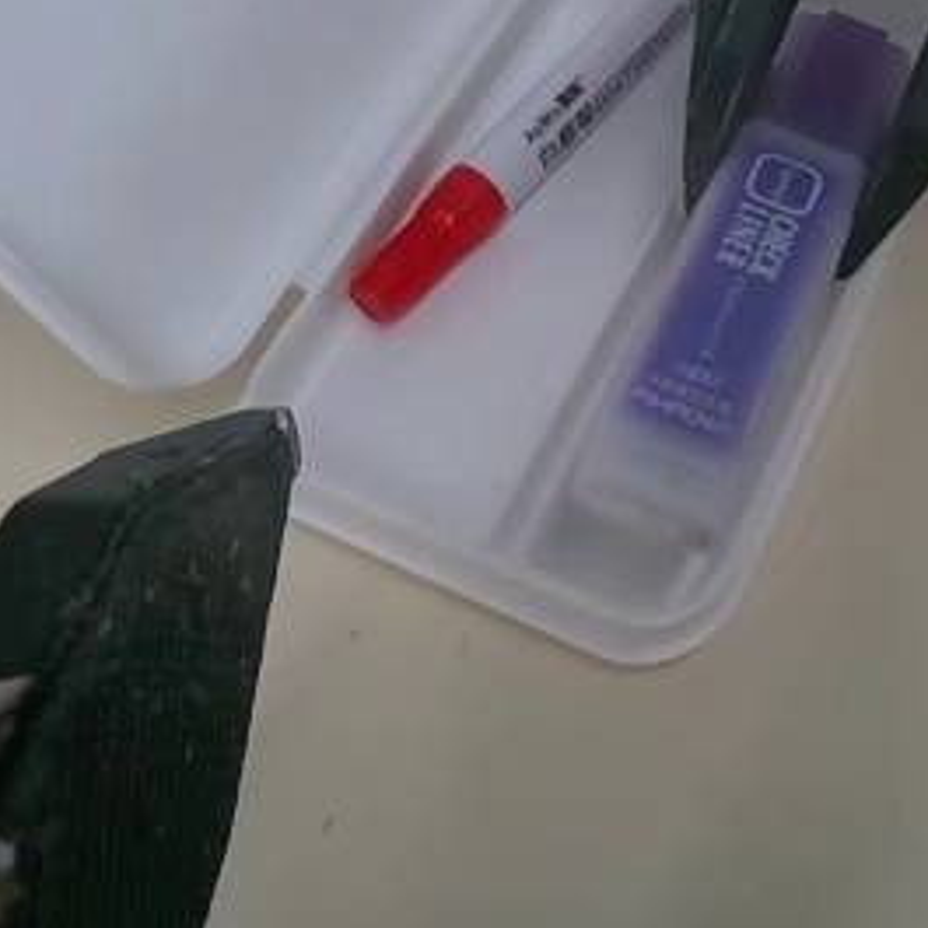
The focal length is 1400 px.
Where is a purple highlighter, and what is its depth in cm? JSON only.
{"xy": [670, 464], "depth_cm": 22.7}
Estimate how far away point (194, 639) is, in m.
0.081
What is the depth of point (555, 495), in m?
0.242
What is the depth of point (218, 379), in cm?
25.8
